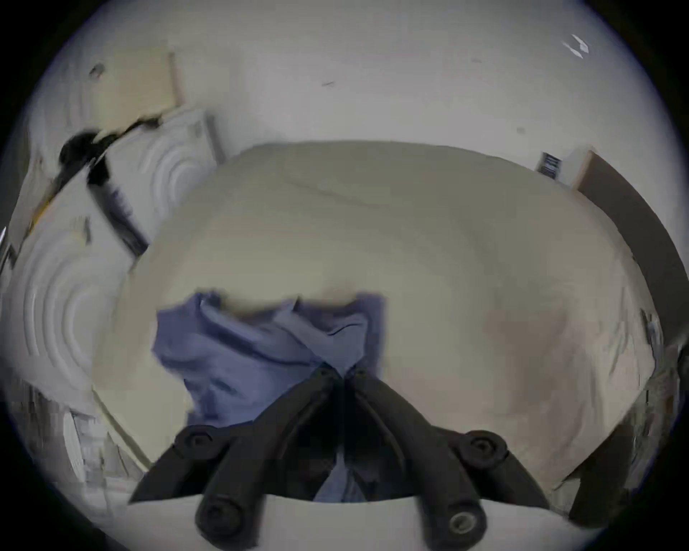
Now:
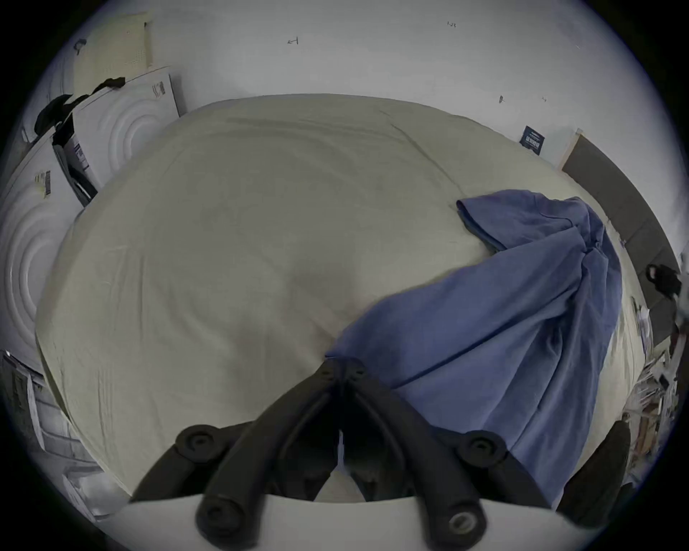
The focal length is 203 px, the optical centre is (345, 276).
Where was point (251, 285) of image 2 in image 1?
[398, 381]
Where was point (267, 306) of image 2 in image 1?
[411, 392]
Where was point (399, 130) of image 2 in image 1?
[451, 211]
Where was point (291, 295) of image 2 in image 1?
[423, 384]
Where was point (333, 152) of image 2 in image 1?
[416, 255]
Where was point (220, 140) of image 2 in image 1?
[300, 223]
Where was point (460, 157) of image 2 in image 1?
[500, 236]
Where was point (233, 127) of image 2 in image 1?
[303, 202]
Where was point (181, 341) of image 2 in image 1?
hidden
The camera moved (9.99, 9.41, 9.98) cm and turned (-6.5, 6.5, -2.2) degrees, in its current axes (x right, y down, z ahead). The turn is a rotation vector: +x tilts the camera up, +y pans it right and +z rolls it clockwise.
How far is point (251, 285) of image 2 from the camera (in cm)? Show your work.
In image 1: (398, 381)
Lens distortion: too large to triangulate
Depth by eye ~ 13.4 cm
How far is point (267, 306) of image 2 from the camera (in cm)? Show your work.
In image 1: (411, 392)
Lens distortion: too large to triangulate
Depth by eye ~ 12.7 cm
